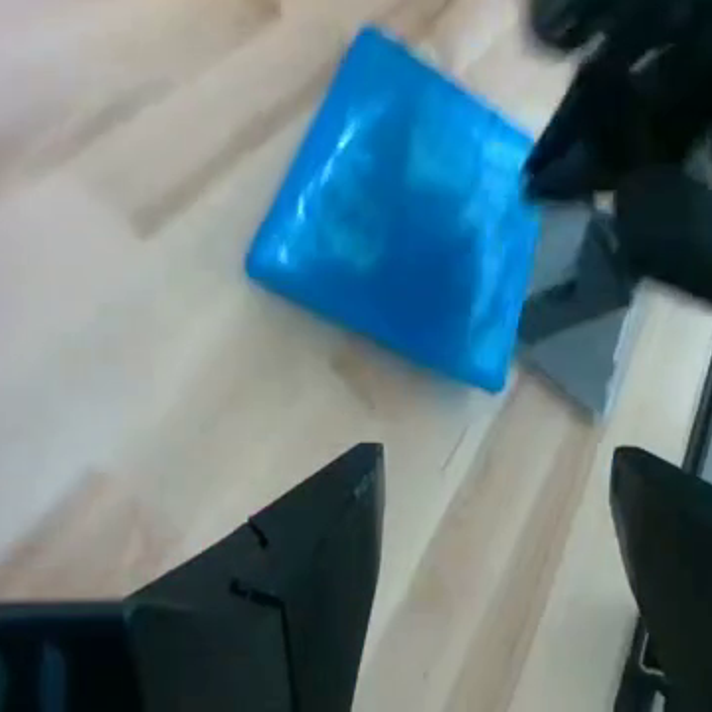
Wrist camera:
The real width of the blue case is roughly 5.5 inches.
The real-world distance between the cases @ (400, 214) and the blue case @ (400, 258) is approximately 0.9 inches.
The depth of the blue case is 12.5 inches.
